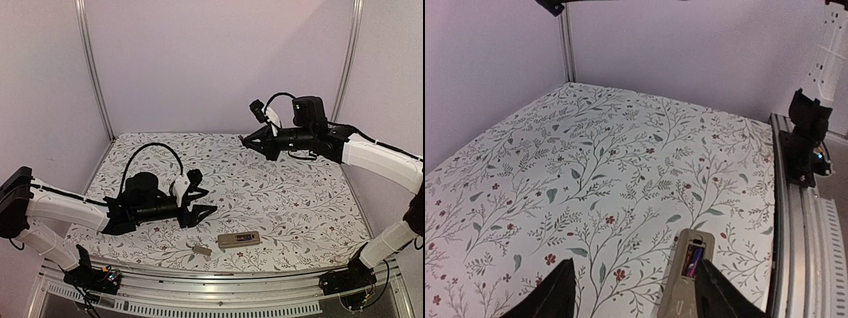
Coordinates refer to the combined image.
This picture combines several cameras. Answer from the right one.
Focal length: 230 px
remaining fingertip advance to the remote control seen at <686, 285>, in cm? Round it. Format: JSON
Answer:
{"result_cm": 8}
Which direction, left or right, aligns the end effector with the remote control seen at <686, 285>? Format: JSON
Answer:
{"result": "right"}
